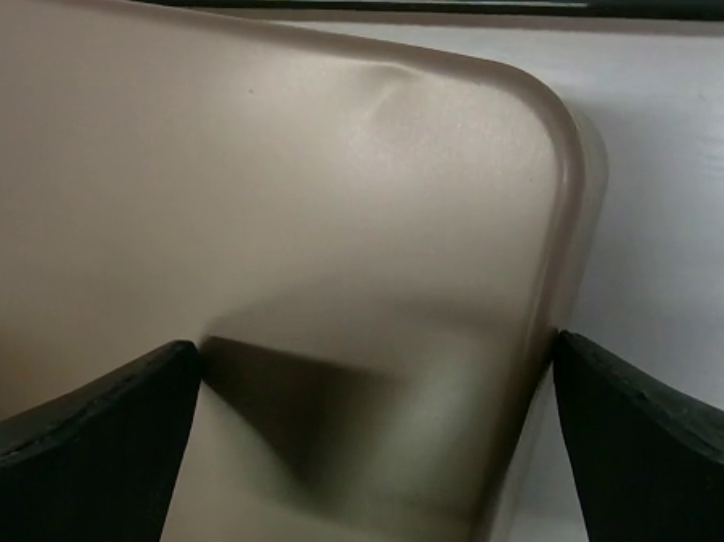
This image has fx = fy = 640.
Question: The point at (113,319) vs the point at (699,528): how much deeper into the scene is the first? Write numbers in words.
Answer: eighty-six millimetres

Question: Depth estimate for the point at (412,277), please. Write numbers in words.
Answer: one hundred twenty-seven millimetres

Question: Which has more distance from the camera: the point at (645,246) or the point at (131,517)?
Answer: the point at (645,246)

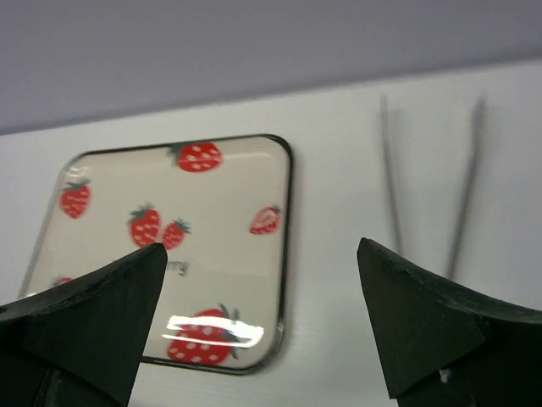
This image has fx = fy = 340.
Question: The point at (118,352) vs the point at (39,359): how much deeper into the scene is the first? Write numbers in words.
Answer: thirty-four millimetres

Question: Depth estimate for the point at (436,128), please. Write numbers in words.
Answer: three hundred fifty-six millimetres

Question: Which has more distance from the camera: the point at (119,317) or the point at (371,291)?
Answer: the point at (371,291)

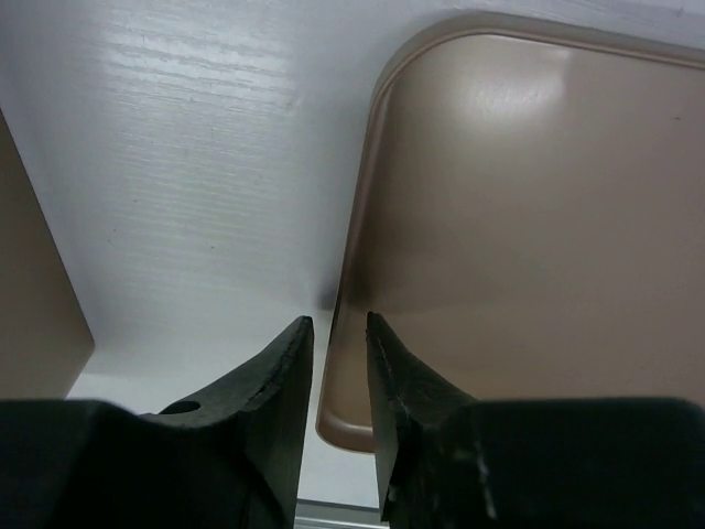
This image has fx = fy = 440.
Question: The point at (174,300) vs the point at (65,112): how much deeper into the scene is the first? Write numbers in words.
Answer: forty-nine millimetres

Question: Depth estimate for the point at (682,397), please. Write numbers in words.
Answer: one hundred eighty-four millimetres

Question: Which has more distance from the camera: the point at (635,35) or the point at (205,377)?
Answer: the point at (205,377)

